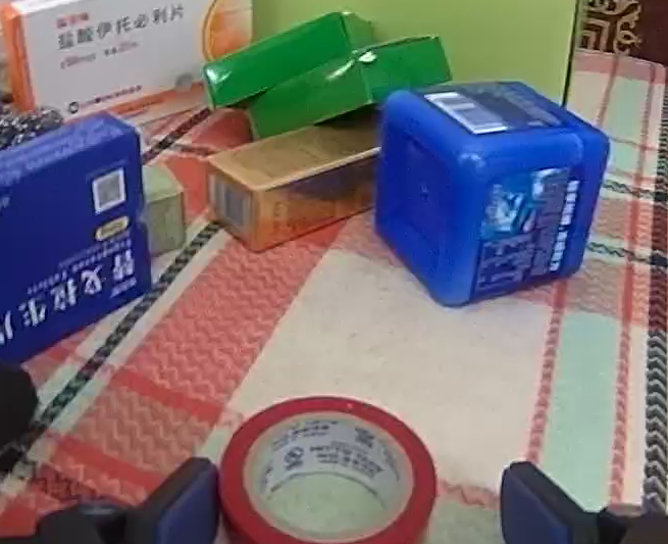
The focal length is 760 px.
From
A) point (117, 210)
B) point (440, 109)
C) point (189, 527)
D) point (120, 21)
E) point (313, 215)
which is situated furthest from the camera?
point (120, 21)

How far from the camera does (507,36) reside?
0.314 m

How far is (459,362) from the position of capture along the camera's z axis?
0.215 metres

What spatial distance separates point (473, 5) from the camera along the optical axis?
31.0 cm

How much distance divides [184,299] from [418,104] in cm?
9.4

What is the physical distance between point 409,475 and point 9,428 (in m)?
0.084

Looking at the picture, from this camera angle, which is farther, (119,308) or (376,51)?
(376,51)

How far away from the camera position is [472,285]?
0.230 meters

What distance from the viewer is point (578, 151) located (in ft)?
0.720

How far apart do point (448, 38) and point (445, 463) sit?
20.8 centimetres

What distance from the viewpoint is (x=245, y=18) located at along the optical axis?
1.111 ft

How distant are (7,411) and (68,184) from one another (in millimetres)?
73

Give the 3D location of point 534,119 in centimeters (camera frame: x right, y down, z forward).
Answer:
(6.2, -4.7, 22.6)

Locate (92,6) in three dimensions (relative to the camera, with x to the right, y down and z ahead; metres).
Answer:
(-0.100, -0.109, 0.289)

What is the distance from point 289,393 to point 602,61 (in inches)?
12.23

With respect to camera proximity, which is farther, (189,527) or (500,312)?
(500,312)

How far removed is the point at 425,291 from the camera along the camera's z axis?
0.241 m

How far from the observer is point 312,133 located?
27.9cm

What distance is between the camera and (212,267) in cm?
24.5

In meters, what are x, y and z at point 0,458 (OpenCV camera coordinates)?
(-0.085, 0.047, 0.175)

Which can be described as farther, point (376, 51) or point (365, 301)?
point (376, 51)

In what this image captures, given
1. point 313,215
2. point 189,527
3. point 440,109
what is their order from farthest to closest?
1. point 313,215
2. point 440,109
3. point 189,527

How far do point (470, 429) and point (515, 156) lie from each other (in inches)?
3.07
